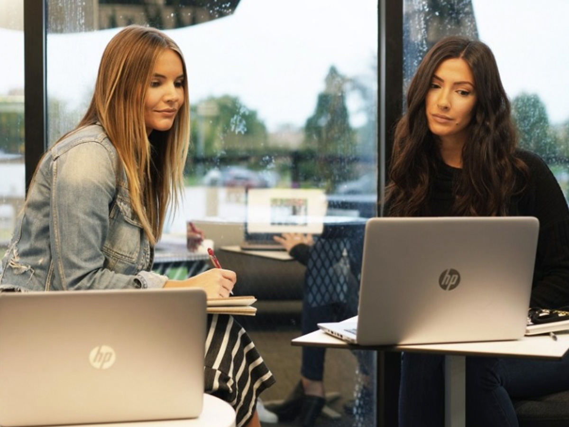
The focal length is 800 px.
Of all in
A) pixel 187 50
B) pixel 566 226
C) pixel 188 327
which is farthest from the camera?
pixel 187 50

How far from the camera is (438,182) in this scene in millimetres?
2428

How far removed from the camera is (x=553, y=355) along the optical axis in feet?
5.37

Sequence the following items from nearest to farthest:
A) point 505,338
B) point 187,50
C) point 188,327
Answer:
point 188,327 → point 505,338 → point 187,50

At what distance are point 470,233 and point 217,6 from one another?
1.49 m

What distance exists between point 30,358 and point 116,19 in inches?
69.2

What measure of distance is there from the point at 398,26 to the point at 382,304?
1392 millimetres

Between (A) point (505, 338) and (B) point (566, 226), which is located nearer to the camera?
(A) point (505, 338)

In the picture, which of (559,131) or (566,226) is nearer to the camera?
(566,226)

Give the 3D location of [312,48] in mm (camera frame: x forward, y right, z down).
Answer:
(2826, 98, -584)

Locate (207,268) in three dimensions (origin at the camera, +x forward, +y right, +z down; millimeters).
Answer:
(2805, -271, 194)

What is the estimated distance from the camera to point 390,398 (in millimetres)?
2826

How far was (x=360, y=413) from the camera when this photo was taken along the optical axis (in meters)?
2.89

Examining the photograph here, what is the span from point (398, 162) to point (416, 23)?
632 millimetres

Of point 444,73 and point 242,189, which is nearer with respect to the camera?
point 444,73

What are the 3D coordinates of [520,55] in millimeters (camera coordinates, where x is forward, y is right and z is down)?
(2814, 834, -556)

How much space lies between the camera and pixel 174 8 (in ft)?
9.16

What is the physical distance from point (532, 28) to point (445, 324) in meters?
1.51

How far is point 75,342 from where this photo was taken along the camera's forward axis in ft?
4.21

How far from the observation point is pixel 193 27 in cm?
279

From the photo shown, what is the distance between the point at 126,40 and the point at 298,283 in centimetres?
119

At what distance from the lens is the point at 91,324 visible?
4.21 ft

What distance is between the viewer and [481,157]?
7.71 feet
